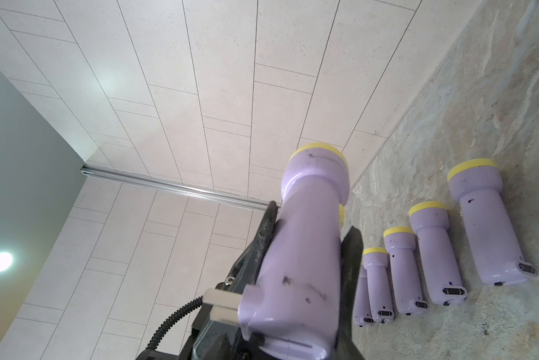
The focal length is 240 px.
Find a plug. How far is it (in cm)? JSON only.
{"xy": [223, 305], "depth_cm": 11.9}
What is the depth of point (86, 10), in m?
0.431
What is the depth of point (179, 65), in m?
0.494
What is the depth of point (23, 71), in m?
0.561
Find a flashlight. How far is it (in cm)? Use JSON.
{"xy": [301, 257], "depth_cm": 11.5}
